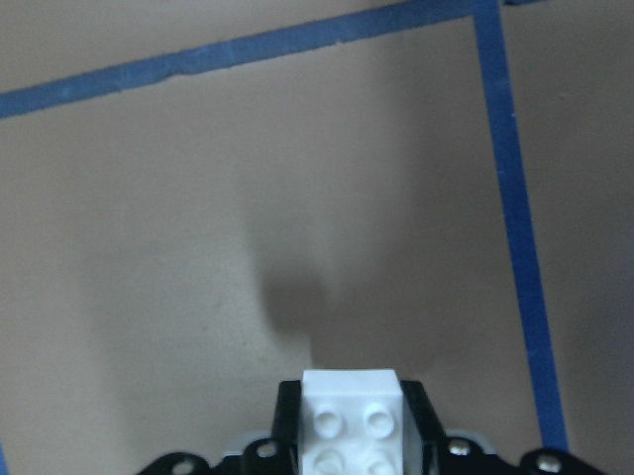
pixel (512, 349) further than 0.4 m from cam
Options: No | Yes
No

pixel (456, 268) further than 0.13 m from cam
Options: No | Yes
Yes

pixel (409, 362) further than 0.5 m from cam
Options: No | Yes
No

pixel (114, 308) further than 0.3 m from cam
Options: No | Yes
No

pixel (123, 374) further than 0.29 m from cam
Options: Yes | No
No

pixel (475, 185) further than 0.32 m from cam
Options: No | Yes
No

